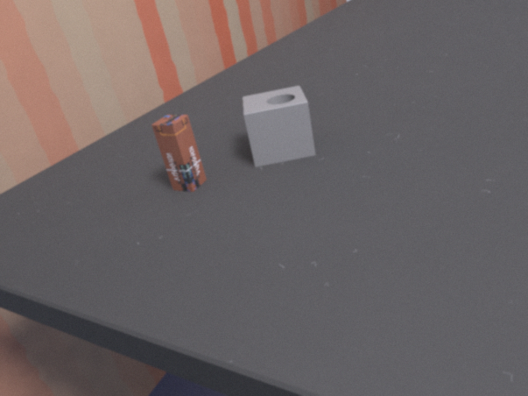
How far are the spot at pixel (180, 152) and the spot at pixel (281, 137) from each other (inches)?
3.8
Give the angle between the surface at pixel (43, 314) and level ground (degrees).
90
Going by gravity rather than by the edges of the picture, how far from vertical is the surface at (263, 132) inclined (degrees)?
0
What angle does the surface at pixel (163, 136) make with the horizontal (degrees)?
90
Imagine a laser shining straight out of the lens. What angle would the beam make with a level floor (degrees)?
30
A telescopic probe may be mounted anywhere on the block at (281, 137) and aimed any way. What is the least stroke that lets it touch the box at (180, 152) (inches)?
1.9
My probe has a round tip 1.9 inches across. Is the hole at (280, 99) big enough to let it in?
No
